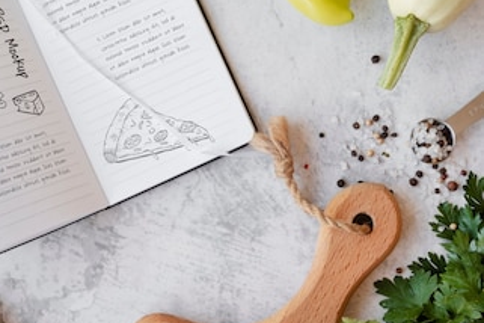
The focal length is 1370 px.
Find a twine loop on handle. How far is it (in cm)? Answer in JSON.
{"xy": [287, 174], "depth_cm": 82.6}
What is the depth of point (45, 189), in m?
0.822
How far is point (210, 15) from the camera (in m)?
0.846
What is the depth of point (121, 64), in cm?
84.2
